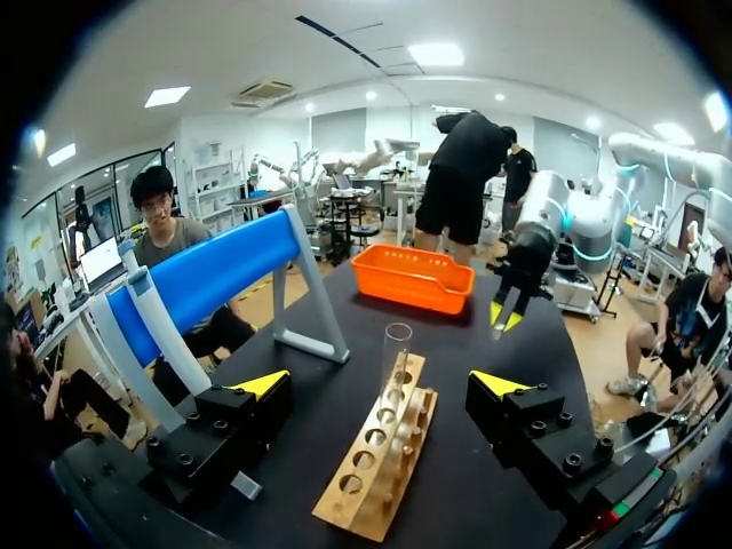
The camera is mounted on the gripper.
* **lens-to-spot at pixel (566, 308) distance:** 166 centimeters
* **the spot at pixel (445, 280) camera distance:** 65 centimeters
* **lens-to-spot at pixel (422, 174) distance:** 430 centimeters
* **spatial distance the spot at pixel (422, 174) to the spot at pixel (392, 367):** 476 centimeters
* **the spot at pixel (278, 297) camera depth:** 41 centimeters
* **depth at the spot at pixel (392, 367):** 19 centimeters
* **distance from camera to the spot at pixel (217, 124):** 313 centimeters
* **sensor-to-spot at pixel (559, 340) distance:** 44 centimeters
